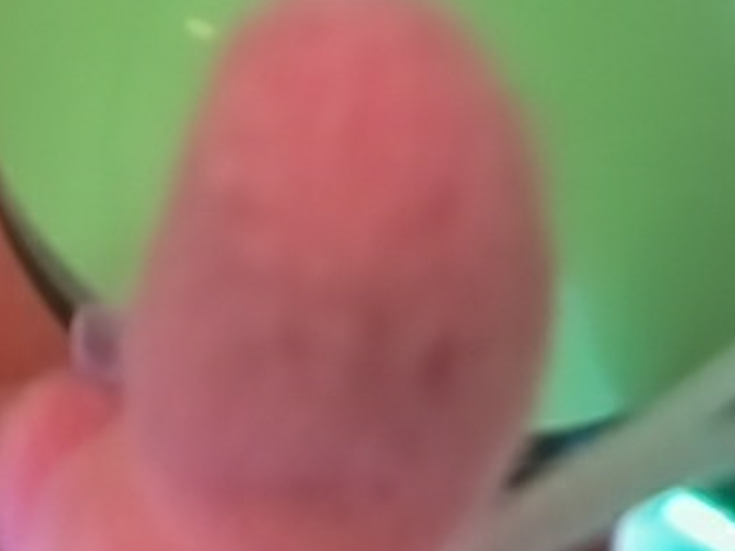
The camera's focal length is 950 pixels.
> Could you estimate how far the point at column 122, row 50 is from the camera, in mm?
approx. 59 mm
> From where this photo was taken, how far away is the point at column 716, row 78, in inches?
approx. 2.2 in
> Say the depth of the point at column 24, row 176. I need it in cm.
approx. 5.9 cm
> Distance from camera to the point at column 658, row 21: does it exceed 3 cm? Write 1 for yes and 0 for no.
1
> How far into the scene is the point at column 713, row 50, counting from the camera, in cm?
approx. 5.7 cm
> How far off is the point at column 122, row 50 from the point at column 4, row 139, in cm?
approx. 1.0 cm
